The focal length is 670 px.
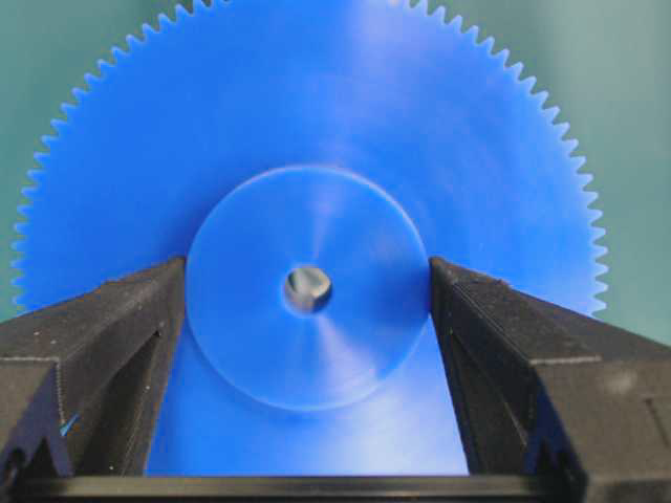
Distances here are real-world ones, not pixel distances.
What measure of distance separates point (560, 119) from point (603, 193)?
0.038 m

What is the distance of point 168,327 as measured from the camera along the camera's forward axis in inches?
5.81

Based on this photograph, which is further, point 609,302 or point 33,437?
point 609,302

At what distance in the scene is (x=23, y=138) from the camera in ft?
1.062

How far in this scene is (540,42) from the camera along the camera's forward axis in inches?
11.65

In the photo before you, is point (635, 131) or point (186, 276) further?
point (635, 131)

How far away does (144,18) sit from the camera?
308mm

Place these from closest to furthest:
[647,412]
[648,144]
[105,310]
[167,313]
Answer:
[647,412] → [105,310] → [167,313] → [648,144]

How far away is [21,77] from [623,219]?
28.7cm

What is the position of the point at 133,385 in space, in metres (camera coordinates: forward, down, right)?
(0.136, 0.028, -0.039)

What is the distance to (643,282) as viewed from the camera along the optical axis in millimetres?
295

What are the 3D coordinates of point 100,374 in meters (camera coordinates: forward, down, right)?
(0.112, 0.021, -0.038)

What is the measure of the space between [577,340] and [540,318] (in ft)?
0.035

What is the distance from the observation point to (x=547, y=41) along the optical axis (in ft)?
0.970

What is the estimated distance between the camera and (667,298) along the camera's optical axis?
0.966 feet

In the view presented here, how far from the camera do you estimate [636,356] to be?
96 millimetres

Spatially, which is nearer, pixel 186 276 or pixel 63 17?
pixel 186 276

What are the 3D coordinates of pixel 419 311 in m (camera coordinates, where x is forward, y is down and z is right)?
(0.168, 0.016, 0.024)

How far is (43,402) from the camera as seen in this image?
93mm

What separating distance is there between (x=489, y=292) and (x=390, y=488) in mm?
59

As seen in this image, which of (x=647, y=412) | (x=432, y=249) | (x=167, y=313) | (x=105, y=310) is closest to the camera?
(x=647, y=412)

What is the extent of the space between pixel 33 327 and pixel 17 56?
0.251 m
